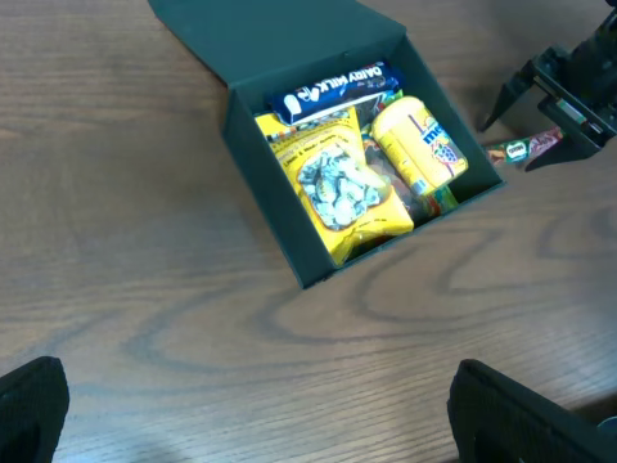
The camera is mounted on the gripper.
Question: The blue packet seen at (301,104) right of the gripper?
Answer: yep

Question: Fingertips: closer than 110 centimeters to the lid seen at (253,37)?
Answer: yep

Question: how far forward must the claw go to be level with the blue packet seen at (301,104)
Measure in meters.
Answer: approx. 0.343 meters

